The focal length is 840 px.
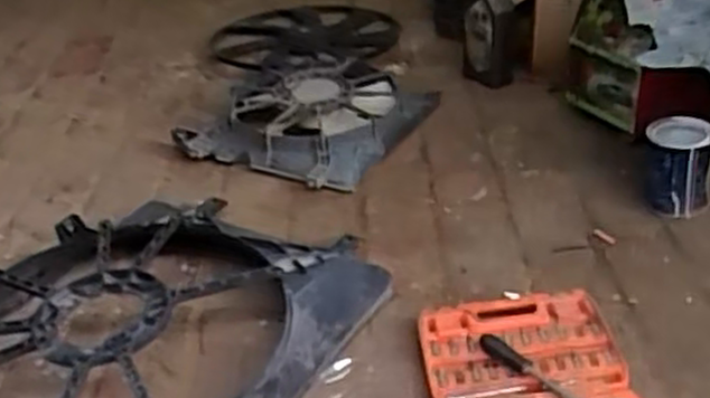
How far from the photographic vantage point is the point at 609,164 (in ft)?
4.702

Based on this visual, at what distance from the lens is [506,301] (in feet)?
3.857

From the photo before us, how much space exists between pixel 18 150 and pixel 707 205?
1363 mm

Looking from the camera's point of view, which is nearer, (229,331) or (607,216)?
(229,331)

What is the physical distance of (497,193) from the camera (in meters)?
1.431

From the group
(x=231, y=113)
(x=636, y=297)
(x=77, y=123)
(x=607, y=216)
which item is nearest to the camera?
(x=636, y=297)

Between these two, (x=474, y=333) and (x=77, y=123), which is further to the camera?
(x=77, y=123)

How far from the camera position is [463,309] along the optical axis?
1.155m

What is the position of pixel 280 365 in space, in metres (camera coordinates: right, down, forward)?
(-0.088, 0.204, 1.040)

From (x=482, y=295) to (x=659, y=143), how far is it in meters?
0.378

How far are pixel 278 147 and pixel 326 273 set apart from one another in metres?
0.377

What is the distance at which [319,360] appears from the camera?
3.626 feet

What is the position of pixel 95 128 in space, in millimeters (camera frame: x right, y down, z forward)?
(-540, -149, 1837)

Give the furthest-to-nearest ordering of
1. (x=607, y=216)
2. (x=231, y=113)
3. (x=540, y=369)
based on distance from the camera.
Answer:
(x=231, y=113) > (x=607, y=216) > (x=540, y=369)

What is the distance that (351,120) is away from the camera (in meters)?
1.590

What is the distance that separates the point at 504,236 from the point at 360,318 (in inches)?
11.57

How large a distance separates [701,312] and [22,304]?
37.56 inches

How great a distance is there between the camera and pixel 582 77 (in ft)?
5.215

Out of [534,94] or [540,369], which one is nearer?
[540,369]

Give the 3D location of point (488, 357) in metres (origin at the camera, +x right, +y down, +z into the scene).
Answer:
(0.173, 0.203, 1.064)

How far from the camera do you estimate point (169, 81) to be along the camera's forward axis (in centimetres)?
203.4

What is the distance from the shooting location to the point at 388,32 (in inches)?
80.10

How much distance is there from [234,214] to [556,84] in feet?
2.337
